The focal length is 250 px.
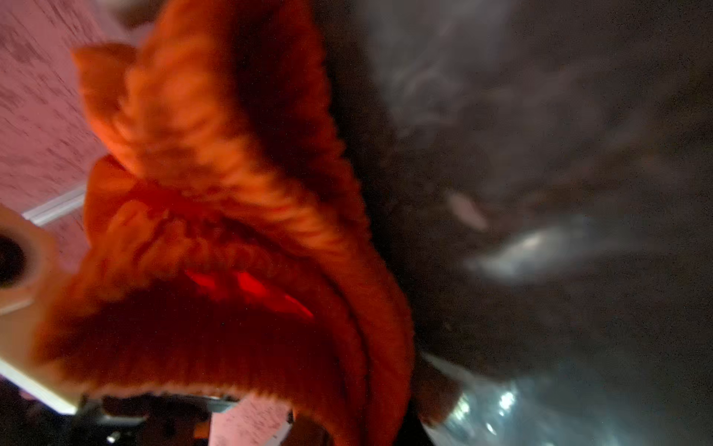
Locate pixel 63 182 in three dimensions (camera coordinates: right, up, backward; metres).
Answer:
(-0.752, 0.084, -0.651)

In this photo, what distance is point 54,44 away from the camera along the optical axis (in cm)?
39.9

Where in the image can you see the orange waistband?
(231, 231)

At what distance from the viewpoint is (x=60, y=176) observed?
24.75 inches

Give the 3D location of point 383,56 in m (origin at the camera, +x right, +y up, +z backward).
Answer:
(0.005, 0.022, -0.036)

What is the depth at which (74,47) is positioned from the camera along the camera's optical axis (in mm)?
419

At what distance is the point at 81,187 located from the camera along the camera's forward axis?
0.701 meters

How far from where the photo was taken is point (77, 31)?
0.405m

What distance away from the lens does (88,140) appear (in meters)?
0.593

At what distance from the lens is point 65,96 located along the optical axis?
0.477m

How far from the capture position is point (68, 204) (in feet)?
2.275
